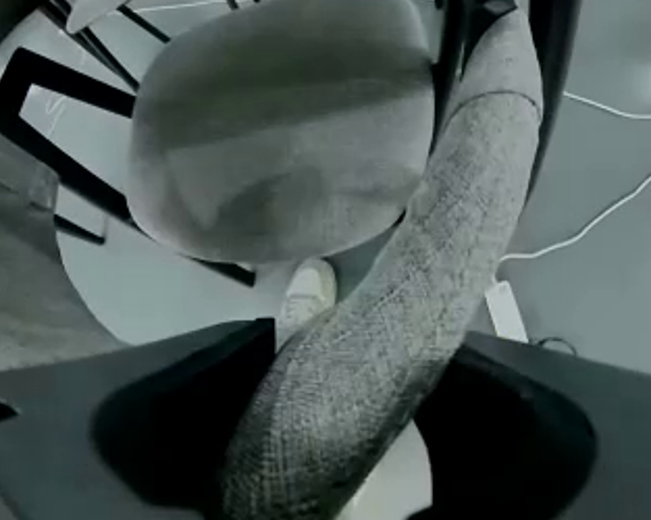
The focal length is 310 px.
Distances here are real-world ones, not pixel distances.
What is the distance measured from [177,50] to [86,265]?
0.981m

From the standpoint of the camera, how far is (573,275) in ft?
1.951

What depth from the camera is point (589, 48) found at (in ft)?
1.936

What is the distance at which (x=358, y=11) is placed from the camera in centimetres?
23.6

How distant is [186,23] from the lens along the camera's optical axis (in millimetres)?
1010

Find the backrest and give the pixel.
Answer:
[406,258]

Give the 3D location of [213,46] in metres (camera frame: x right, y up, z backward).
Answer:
(-0.131, 0.230, -0.287)

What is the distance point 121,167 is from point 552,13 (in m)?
1.239

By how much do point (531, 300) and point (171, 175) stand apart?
2.322 feet

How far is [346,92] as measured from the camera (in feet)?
0.749

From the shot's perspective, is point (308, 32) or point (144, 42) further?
point (144, 42)

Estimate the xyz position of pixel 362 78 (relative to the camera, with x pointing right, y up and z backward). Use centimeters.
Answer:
(3.0, 14.6, -22.4)

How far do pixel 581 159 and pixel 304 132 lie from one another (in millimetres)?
740

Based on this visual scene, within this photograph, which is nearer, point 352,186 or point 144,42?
point 352,186

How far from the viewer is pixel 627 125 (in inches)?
22.07

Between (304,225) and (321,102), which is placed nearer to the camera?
(321,102)

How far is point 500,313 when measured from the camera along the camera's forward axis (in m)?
0.614

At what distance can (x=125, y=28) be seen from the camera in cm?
113.6
